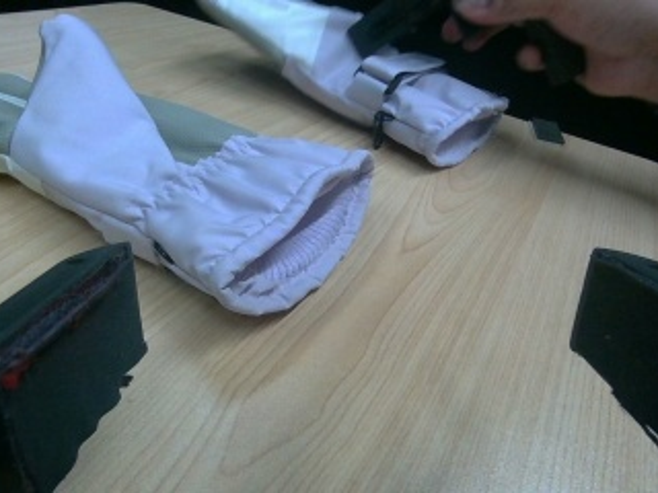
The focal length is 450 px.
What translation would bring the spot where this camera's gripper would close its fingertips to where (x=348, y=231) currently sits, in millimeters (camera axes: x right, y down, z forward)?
(3, -14, 86)

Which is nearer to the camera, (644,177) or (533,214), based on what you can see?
(533,214)

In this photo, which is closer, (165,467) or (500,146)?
(165,467)

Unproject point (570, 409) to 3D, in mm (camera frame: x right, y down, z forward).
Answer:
(83, 56, 155)

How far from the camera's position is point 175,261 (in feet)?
0.505

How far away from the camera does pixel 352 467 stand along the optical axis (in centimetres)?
12.8

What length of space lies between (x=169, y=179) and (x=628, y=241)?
0.795ft

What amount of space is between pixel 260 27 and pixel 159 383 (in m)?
0.274

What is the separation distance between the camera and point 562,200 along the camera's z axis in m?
0.281

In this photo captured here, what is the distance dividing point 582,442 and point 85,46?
26.4 cm

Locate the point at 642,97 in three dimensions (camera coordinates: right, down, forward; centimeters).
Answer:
(19.2, -9.2, 27.9)

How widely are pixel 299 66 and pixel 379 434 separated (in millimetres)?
255

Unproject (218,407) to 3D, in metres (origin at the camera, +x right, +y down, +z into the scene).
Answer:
(-0.034, 0.050, 0.136)

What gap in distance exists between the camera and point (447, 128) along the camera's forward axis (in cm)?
26.9

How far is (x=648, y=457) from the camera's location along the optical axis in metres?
0.145

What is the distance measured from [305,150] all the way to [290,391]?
0.327ft

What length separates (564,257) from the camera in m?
0.231

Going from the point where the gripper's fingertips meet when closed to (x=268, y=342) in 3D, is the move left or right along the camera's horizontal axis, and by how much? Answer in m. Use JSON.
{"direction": "left", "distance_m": 0.028}

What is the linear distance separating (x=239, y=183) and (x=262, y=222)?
0.023 m

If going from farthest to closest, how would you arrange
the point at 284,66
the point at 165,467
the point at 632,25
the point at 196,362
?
the point at 284,66 → the point at 632,25 → the point at 196,362 → the point at 165,467

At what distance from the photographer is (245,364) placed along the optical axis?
0.150 metres

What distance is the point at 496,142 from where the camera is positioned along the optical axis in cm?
33.7

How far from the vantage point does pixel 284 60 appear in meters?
0.316

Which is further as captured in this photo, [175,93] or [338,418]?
[175,93]

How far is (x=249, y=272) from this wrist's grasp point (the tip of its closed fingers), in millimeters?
57

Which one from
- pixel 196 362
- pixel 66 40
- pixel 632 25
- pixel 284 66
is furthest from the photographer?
pixel 284 66

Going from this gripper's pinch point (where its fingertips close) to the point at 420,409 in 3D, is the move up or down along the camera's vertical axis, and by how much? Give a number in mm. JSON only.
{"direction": "down", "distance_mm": 46}
